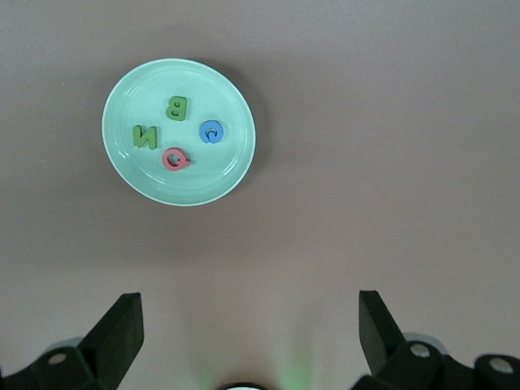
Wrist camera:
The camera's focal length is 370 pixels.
width of the plate near (179, 132):
0.197 m
the plate near (179, 132) depth estimate:
0.496 m
